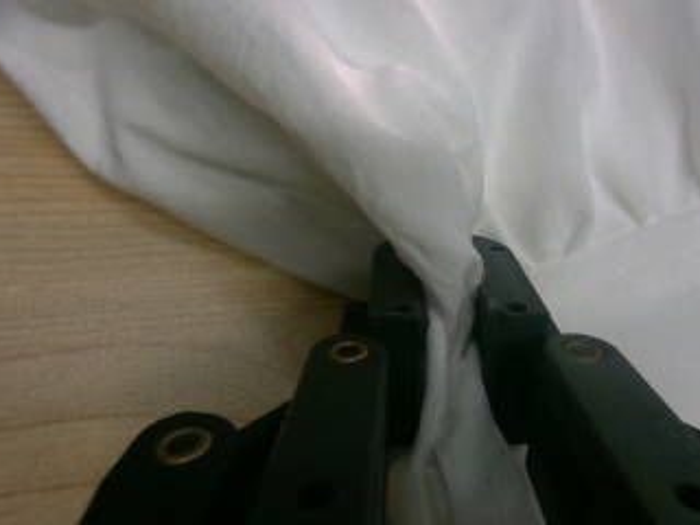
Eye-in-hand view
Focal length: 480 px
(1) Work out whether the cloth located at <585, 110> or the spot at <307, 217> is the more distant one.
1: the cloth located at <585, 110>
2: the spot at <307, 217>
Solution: 1
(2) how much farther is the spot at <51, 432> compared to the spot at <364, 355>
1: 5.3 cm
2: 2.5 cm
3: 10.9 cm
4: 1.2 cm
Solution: 2
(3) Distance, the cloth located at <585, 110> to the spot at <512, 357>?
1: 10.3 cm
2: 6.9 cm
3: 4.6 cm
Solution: 1
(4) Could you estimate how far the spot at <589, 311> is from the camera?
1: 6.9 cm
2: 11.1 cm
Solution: 2
